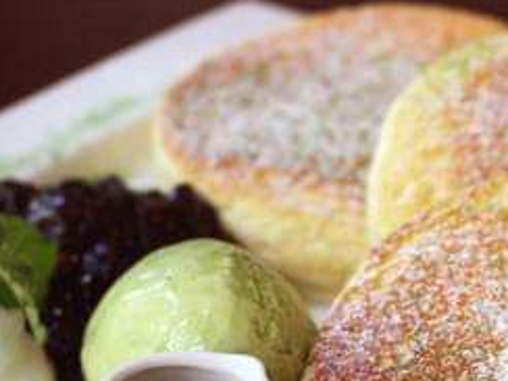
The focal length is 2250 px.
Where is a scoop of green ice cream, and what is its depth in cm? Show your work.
Location: (200, 313)
Edge pixels: (94, 311), (313, 321)
Size in the image = √((313 − 94)² + (321 − 311)²) = 219 px
Actual size ≈ 4.5 cm
Distance = focal length × actual size ÷ size in the image = 2250 × 4.5 ÷ 219 = 46.2 cm
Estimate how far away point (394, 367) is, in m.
0.441
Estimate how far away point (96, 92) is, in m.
0.618
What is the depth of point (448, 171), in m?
0.499
